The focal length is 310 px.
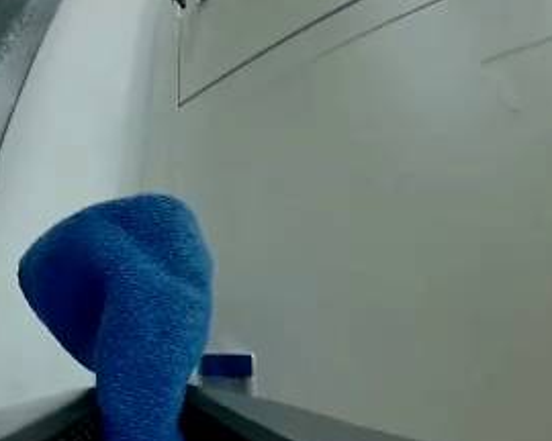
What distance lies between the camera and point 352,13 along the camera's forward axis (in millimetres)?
171

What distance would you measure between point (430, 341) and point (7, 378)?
202 mm

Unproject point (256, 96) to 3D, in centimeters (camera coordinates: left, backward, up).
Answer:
(0.9, -18.4, 7.4)

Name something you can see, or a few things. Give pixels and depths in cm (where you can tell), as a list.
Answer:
- cloth (135, 376): 7.2 cm
- door (481, 213)

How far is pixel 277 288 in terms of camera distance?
13.5 centimetres

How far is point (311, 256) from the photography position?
134 mm

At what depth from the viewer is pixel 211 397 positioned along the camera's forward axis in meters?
0.09

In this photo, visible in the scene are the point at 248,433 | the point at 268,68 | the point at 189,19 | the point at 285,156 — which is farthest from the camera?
the point at 189,19

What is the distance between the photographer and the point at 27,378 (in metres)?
0.12

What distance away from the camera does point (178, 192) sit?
0.19 m

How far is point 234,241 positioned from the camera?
15.5 centimetres

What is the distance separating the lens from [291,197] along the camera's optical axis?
14.9cm

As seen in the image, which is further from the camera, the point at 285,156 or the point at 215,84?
the point at 215,84

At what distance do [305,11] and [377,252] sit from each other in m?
0.16

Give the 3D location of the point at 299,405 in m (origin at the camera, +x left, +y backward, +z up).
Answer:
(-0.013, -0.112, -0.070)

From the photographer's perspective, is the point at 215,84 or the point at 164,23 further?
the point at 164,23

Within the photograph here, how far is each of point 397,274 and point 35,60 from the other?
27.1 cm

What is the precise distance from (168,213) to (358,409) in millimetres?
96
